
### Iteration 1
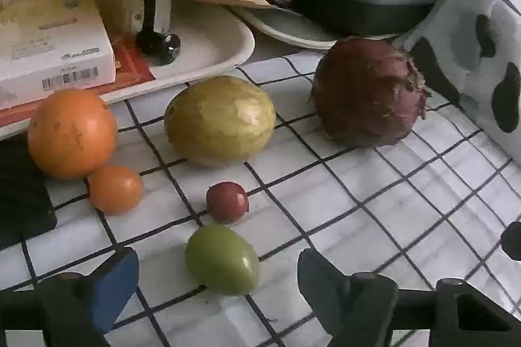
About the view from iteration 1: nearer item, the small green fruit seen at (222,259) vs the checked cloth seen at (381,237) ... small green fruit

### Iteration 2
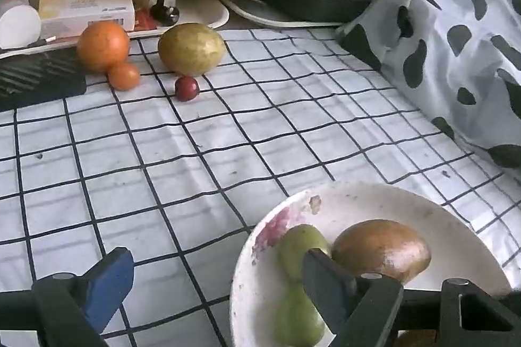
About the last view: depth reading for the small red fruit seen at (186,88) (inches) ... 13.6
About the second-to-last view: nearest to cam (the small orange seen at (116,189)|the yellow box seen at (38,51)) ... small orange
